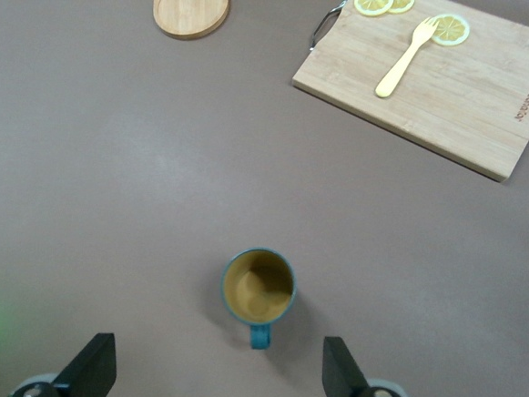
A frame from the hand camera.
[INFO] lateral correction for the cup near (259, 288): Right.
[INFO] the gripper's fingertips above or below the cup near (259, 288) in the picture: Below.
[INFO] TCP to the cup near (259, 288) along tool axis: 29 cm.
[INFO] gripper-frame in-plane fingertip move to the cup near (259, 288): 3 cm right / 5 cm down.
